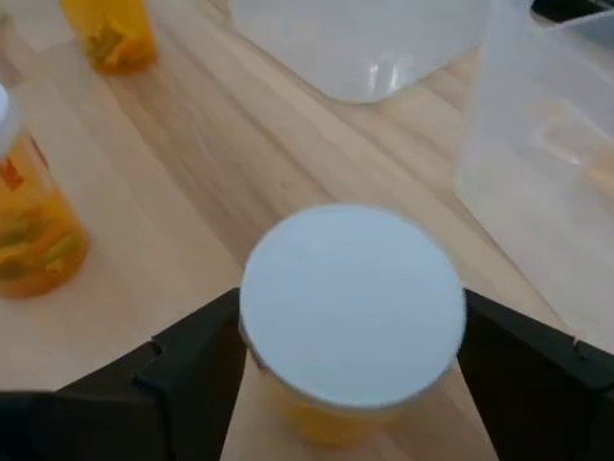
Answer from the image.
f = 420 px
(1) My fingers vs the white-capped bottle at pixel (351, 325): how far apart, left to right? Roughly is fine.
Solution: Left 4 mm.
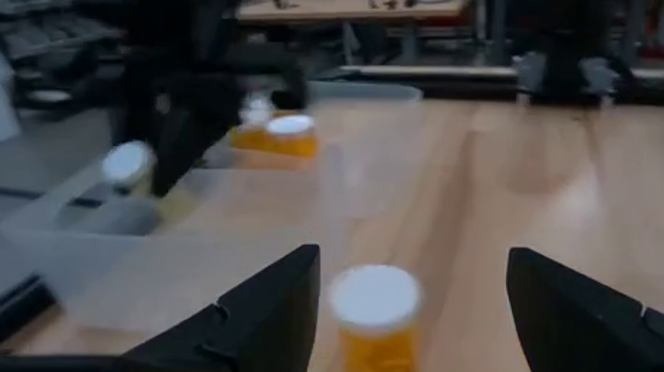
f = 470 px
(2) My fingers vs the amber bottle at pixel (377, 336): how far apart, left to right? Roughly is fine.
Solution: Left 12 mm.
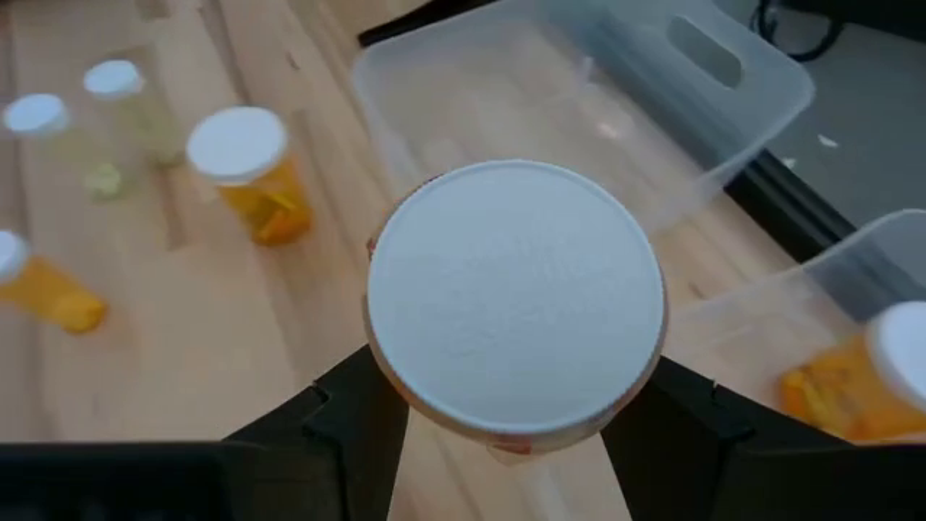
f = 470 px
(3) My fingers vs the upright amber bottle at pixel (249, 172): how far apart, left to right? Roughly is fine.
Solution: Left 108 mm.
